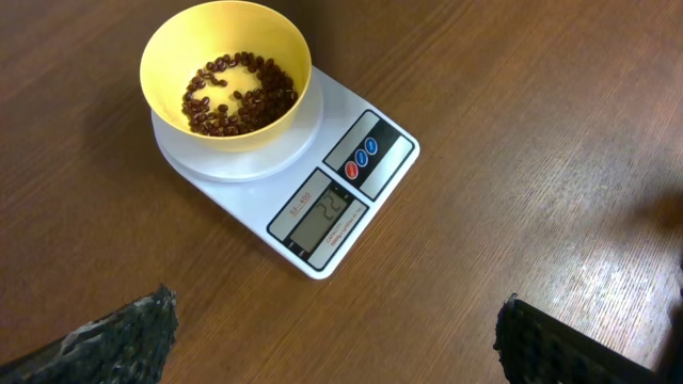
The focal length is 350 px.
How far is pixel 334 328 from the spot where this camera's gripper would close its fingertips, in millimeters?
193

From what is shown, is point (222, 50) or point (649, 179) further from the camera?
point (649, 179)

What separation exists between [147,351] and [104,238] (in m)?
0.253

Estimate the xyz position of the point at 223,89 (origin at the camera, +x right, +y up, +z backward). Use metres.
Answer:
(-0.099, 0.087, -0.289)

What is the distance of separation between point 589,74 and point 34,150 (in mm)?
556

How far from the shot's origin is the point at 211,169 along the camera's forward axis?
275mm

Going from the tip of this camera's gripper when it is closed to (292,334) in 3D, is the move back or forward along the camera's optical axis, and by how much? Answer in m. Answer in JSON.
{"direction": "forward", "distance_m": 0.175}

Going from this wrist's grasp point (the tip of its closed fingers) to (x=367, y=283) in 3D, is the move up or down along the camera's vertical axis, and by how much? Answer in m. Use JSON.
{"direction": "down", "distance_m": 0.041}

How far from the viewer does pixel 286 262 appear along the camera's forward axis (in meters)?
0.287

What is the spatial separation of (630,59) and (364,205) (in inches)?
13.96

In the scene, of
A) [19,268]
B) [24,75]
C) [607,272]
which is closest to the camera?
[19,268]

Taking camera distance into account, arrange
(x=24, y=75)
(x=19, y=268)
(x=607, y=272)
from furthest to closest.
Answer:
(x=24, y=75) > (x=607, y=272) > (x=19, y=268)

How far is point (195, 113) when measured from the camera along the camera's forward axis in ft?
0.914

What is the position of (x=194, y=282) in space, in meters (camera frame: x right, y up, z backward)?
(-0.118, -0.072, -0.278)

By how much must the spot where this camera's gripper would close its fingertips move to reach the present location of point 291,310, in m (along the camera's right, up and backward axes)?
(-0.039, -0.060, -0.180)

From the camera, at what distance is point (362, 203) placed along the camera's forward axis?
0.291 metres

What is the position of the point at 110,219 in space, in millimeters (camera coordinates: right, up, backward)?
(-196, -22, -291)

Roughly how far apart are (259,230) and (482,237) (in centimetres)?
19.2

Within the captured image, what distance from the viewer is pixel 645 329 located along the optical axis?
28.8 cm

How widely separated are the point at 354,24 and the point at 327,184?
197 millimetres

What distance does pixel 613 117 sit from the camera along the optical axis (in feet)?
1.166

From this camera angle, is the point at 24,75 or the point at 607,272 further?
the point at 24,75

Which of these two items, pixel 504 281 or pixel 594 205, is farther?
pixel 594 205

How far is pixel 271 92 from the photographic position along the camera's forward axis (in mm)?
290

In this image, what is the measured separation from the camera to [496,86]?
35.9 cm

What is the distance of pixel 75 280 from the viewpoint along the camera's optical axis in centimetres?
27.3

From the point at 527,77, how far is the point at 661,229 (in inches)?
7.55
